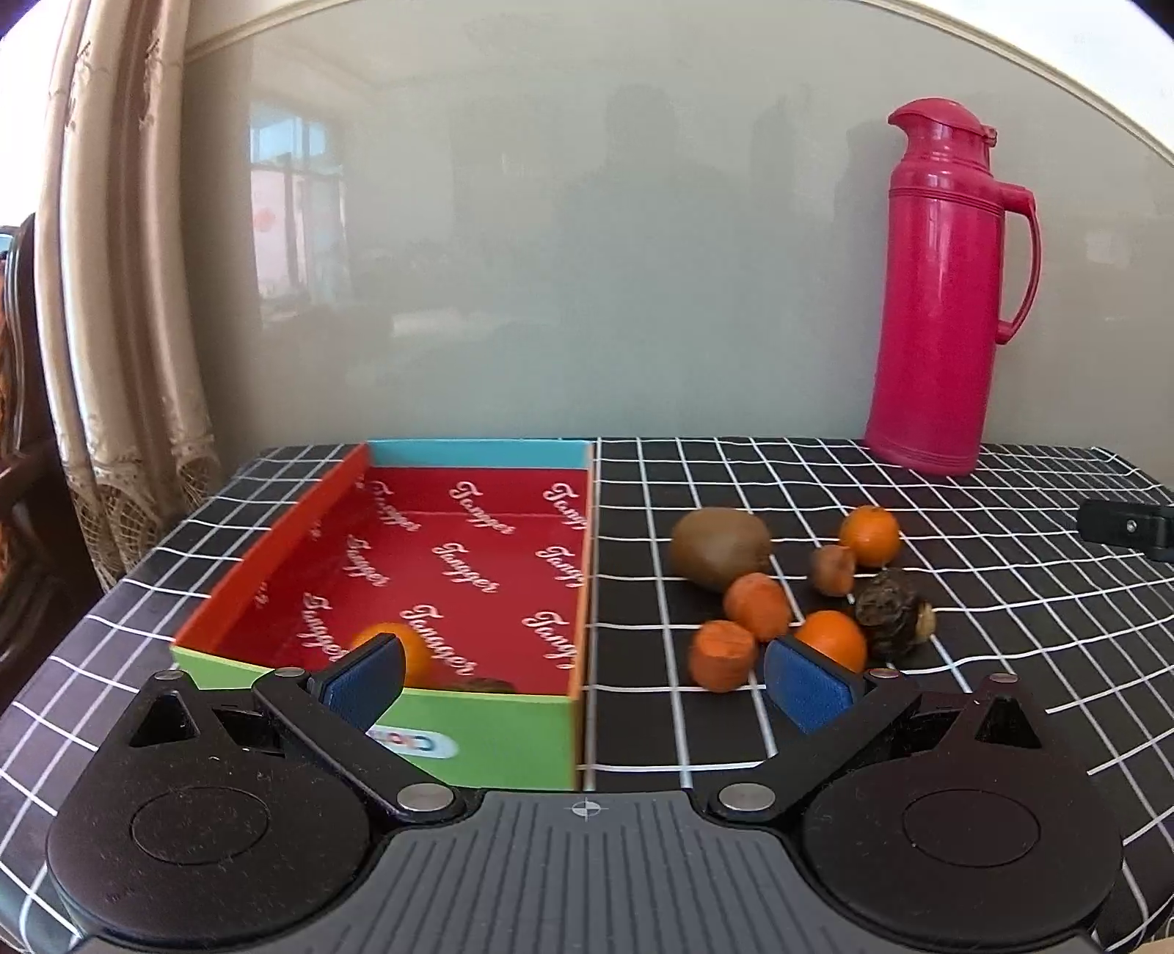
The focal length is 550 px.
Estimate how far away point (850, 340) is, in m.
0.532
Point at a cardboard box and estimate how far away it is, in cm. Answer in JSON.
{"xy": [467, 541], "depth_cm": 36.0}
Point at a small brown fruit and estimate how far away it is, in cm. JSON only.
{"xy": [833, 564], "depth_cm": 29.2}
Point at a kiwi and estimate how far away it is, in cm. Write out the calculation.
Position in the image: (719, 544)
Edge pixels: (671, 540), (769, 558)
Span in pixels = sqrt((769 - 671)**2 + (558 - 540)**2) = 100 px
True span ~ 5.7 cm
Depth = focal length * true span / span in pixels = 550 * 5.7 / 100 = 31.4 cm
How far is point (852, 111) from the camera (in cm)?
41.9
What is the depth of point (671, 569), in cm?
33.6
